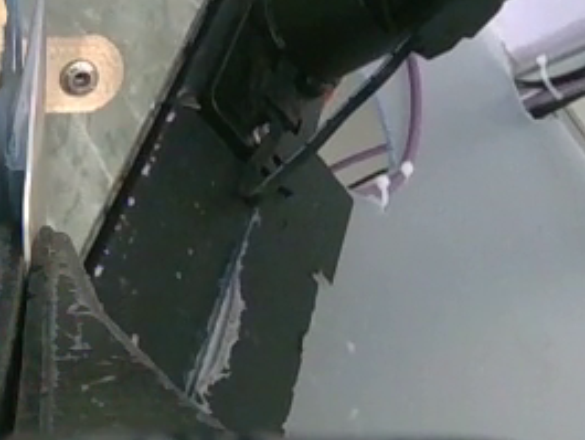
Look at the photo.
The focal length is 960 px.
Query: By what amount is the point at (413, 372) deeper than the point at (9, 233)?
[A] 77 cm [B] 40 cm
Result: B
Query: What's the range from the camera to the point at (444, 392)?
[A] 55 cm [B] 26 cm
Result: A
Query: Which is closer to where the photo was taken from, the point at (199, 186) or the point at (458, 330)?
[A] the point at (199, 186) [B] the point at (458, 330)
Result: A
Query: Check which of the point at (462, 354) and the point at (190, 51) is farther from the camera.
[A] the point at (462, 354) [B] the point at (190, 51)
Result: A
